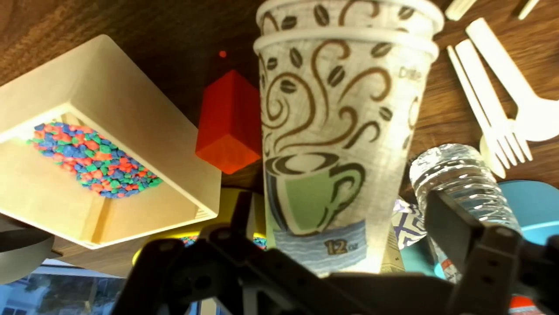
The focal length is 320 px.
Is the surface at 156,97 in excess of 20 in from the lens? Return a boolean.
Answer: False
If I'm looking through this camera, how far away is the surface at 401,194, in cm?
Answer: 33.5 cm
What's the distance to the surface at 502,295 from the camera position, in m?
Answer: 0.077 m
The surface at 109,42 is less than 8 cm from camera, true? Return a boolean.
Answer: False
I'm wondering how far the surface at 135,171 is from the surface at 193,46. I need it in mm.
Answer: 125 mm
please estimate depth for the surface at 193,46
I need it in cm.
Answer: 19.8 cm
